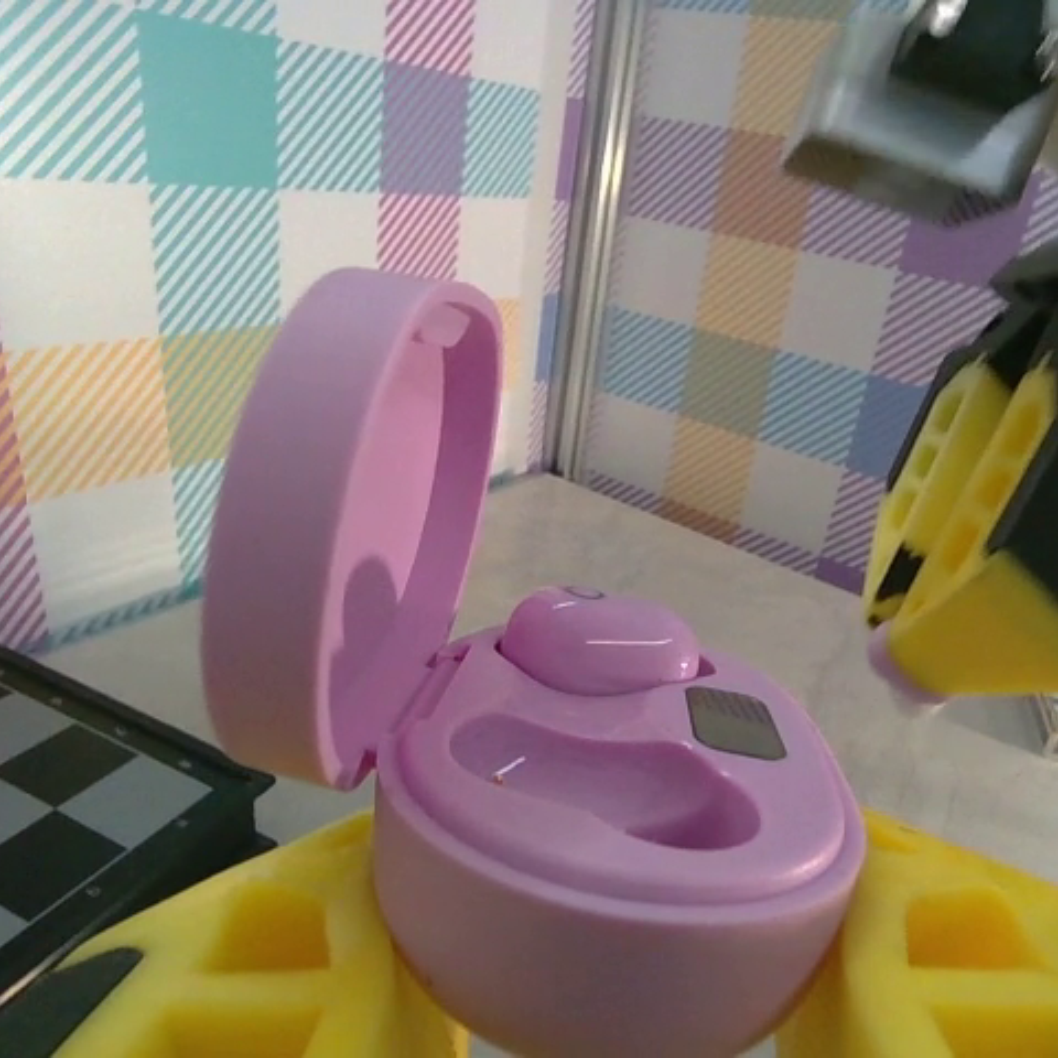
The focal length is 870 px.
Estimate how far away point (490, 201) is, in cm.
73.4
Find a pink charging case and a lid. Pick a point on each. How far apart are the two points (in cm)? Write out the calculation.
Pink charging case: at (622, 836), depth ≈ 6.2 cm
Lid: at (305, 516), depth ≈ 6.1 cm
Offset across the image ≈ 3.2 cm
Depth offset = 6.2 − 6.1 = 0.1 cm
Straight-line distance = √(offset across the image² + depth offset²) = √(3.2² + 0.1²) = 3.2 cm
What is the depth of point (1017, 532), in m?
0.143
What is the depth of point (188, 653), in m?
0.516
